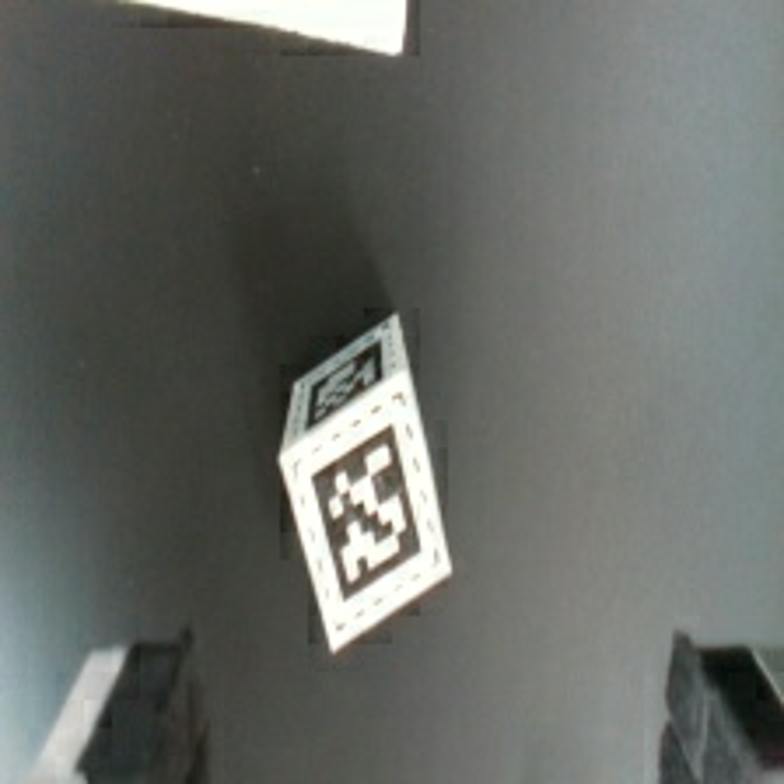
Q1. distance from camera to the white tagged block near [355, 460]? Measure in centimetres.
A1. 12.4 centimetres

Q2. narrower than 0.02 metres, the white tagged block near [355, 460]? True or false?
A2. False

